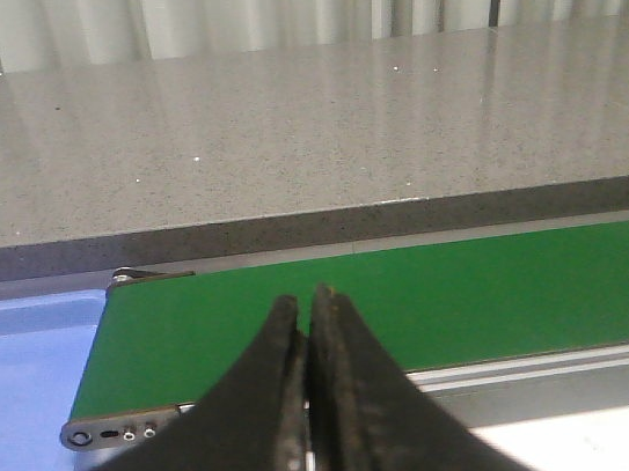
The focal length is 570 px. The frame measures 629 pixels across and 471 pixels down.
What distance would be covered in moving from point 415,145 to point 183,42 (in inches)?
25.13

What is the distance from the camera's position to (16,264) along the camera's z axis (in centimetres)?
55.8

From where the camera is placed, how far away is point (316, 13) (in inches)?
43.15

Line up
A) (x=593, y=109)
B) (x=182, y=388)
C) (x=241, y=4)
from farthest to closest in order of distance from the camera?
(x=241, y=4)
(x=593, y=109)
(x=182, y=388)

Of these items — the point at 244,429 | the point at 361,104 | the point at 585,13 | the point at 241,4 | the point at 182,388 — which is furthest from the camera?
the point at 585,13

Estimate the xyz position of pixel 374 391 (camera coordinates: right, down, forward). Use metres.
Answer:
(0.008, 0.022, 0.081)

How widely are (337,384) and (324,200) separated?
49.1cm

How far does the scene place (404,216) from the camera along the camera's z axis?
1.878ft

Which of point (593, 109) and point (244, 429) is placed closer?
point (244, 429)

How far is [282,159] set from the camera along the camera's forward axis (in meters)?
0.667

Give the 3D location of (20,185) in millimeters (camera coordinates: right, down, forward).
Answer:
(-339, -58, 657)

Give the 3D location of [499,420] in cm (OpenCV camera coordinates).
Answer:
(14.5, 14.5, 45.6)

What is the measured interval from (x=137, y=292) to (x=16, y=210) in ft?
0.653

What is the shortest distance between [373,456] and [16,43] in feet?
3.934

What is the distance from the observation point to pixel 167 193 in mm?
614

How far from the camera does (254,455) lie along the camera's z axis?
6.5 centimetres

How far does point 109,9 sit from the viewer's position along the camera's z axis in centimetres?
106.8

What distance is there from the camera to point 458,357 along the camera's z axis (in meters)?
0.419

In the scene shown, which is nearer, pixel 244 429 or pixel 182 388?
pixel 244 429

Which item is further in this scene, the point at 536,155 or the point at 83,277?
the point at 536,155

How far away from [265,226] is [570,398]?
0.304m

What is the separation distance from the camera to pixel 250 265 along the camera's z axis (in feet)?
1.910

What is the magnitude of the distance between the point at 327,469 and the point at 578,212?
0.572 meters
